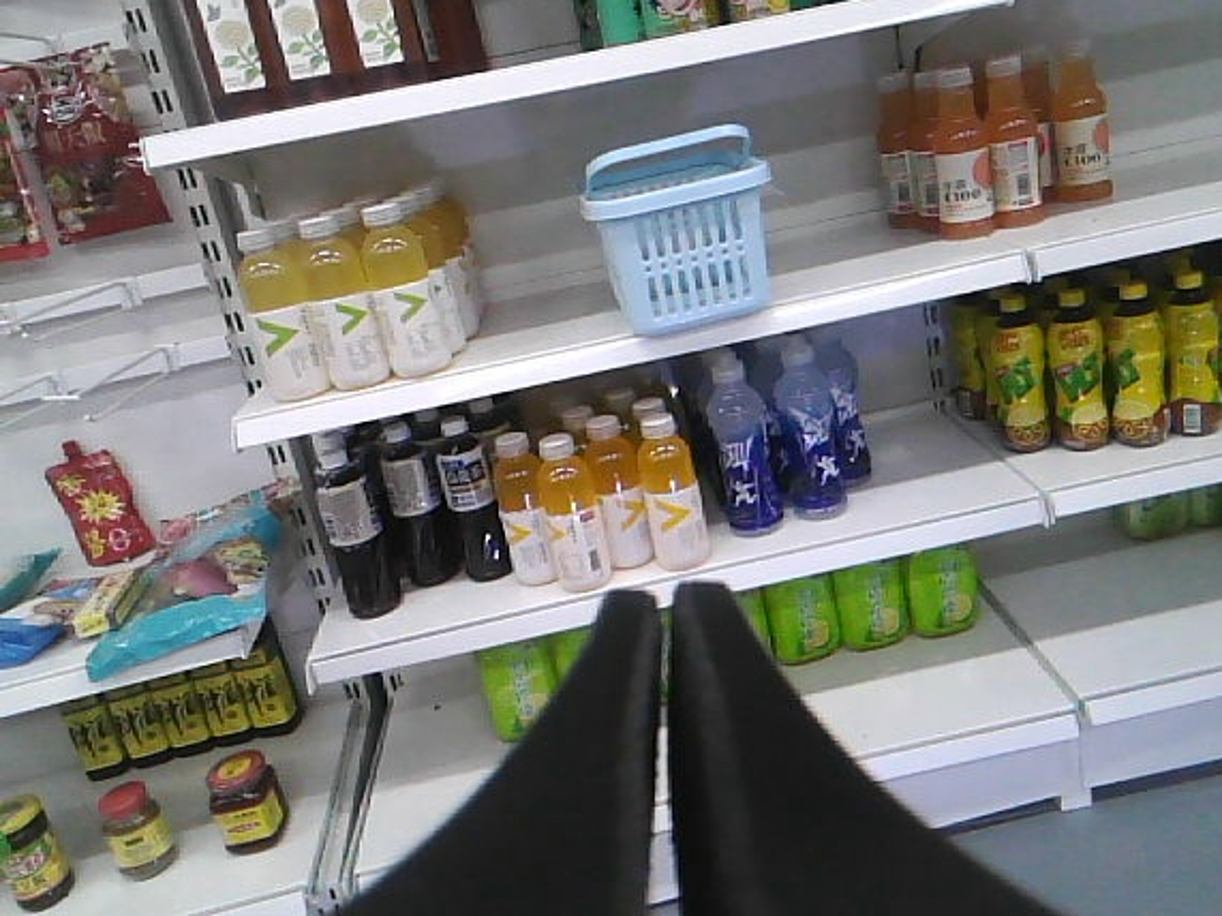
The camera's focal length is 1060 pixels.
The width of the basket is 0.167 m.
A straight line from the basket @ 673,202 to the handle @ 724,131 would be 0.092 m long.
